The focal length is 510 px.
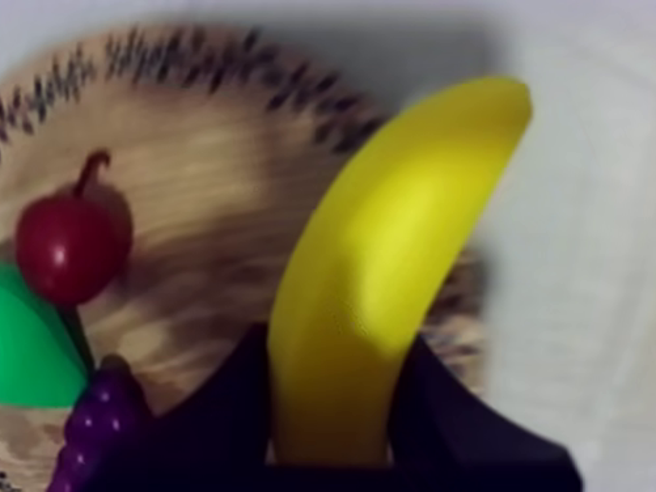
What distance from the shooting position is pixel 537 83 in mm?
203

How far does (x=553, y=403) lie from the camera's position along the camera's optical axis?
0.742 ft

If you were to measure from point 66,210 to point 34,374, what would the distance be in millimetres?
71

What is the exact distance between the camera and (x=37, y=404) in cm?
18.9

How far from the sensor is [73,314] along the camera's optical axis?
0.702 ft

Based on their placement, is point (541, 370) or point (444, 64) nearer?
point (444, 64)

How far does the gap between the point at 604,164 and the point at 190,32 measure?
0.19 m

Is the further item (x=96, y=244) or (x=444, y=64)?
(x=444, y=64)

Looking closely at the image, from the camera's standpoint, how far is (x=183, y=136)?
20.2cm

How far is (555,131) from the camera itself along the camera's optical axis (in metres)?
0.21

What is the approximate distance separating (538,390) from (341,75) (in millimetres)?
171

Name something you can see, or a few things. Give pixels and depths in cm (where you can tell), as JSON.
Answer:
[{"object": "grapes", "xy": [93, 424], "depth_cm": 19.4}, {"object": "banana", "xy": [394, 249]}, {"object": "board", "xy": [212, 170], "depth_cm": 20.6}, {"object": "pear", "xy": [0, 339], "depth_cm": 16.7}, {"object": "cloth", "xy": [604, 157], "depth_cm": 20.9}, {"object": "small red fruit", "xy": [71, 246], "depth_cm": 17.2}]

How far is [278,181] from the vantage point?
20.5 cm

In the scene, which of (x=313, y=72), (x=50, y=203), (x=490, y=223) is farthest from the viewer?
(x=490, y=223)

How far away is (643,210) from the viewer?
0.697 ft

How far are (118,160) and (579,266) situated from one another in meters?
0.21

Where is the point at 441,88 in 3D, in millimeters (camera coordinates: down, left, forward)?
(-67, -47, 203)

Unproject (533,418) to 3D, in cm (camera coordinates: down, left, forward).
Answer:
(8.5, -10.1, 22.7)
